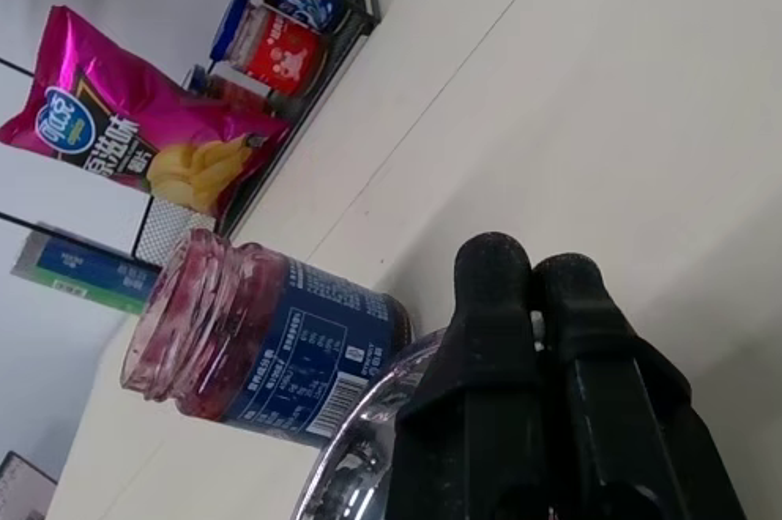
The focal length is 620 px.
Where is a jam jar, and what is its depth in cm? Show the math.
Pixel: (265, 344)
Opposite edges: (237, 426), (301, 263)
Span in pixels = √((301 − 237)² + (426 − 263)²) = 175 px
Real span ≈ 5.6 cm
Depth = focal length × real span / span in pixels = 620 × 5.6 / 175 = 19.8 cm
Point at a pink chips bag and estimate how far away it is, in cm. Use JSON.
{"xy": [103, 112], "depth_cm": 46.2}
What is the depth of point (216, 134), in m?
0.50
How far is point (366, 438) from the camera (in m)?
0.17
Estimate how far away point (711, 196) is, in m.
0.14
